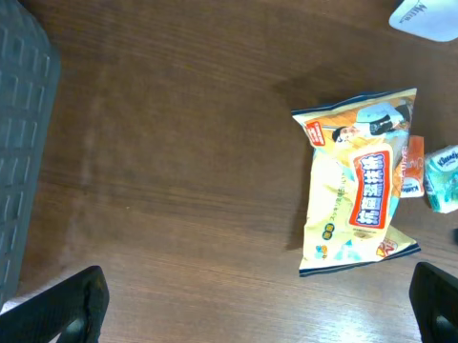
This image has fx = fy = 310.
Query: Were the green-and-white Kleenex tissue pack exchanged with an item placed at the very middle of the picture, in which direction, right or left, would the green-and-white Kleenex tissue pack be carried?
Result: Left.
Query: To look directly at the packet at (411, 191), should a person sharing the camera's viewpoint turn right or left?
Result: Right.
